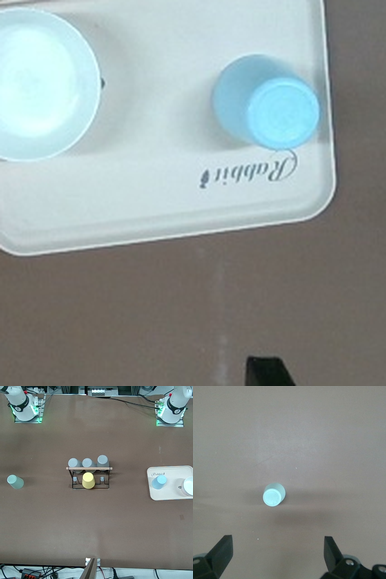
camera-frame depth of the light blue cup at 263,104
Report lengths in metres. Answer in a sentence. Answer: That's 0.524 m.
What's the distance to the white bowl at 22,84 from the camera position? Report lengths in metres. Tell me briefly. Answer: 0.556 m or so.
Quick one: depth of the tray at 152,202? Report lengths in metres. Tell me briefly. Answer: Looks like 0.620 m.
